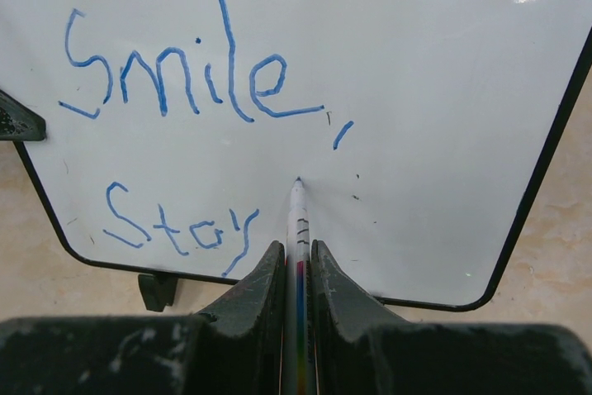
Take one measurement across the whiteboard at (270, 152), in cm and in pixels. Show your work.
True span ≈ 29.9 cm
Edges: (26, 152), (541, 152)
Span in pixels = 541 − 26 = 515 px
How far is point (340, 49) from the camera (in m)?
0.165
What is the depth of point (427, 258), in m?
0.221
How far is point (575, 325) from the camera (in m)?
0.254
